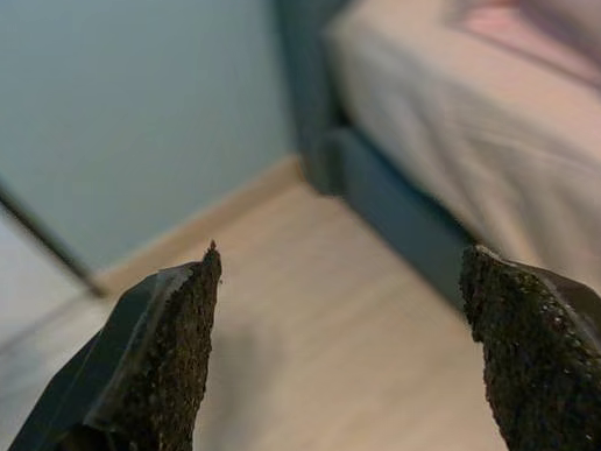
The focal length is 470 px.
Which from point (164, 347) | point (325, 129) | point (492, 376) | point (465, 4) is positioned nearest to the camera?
point (164, 347)

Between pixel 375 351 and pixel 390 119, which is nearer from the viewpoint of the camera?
pixel 390 119

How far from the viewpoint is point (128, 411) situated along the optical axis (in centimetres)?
6.0

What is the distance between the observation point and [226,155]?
83.1cm

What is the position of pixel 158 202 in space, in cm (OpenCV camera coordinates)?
(-24.2, -3.9, 81.7)

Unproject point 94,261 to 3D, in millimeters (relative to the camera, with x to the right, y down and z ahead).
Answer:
(-358, 64, 827)

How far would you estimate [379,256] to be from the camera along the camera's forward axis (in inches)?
34.18

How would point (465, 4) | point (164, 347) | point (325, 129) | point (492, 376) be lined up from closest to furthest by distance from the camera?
point (164, 347) < point (492, 376) < point (465, 4) < point (325, 129)

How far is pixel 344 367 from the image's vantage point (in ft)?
2.548

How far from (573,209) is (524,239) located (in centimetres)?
6.7

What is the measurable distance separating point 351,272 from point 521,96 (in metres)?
0.478

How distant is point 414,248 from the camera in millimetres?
770

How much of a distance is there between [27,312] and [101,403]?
1002mm

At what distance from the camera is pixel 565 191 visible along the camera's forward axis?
41.3cm

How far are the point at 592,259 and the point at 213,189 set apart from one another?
2.017ft

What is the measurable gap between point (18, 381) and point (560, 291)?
3.202ft

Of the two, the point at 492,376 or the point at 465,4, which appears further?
the point at 465,4

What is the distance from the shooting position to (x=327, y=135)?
30.83 inches

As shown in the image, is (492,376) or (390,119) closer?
(492,376)

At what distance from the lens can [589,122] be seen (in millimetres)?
404

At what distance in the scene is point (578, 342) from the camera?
67 mm

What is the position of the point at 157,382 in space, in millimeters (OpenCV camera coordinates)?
(-20, 23, 68)

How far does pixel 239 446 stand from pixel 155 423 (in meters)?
0.743
